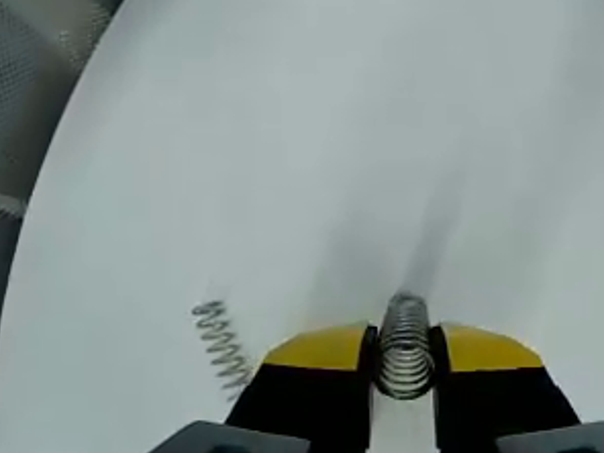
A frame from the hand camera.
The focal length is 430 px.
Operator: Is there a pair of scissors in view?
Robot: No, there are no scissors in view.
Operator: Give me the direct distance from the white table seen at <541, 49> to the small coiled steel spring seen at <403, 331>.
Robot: 0.164 meters.
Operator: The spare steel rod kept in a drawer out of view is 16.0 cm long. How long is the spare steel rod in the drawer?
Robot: The spare steel rod is 16.0 cm long.
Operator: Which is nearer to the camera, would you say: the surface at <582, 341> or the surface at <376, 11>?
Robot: The surface at <582, 341>.
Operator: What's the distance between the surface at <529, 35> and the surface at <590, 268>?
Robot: 0.124 meters.
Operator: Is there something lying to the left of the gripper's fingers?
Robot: Yes, a coiled spring.
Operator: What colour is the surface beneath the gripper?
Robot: The surface is white.
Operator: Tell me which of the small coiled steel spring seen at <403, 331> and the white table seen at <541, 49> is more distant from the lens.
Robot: The white table.
